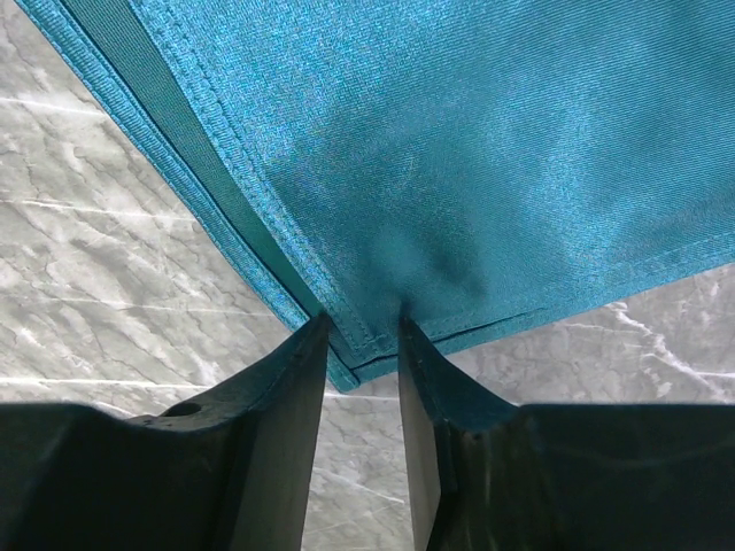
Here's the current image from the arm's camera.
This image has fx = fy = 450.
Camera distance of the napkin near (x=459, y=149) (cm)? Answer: 12
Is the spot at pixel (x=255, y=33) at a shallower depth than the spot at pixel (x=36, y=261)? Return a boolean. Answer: true
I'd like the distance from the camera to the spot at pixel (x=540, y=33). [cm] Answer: 10
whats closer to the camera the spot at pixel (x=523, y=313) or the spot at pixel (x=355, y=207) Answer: spot at pixel (x=355, y=207)
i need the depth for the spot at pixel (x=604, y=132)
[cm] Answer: 11
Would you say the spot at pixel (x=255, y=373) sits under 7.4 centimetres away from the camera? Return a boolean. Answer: false
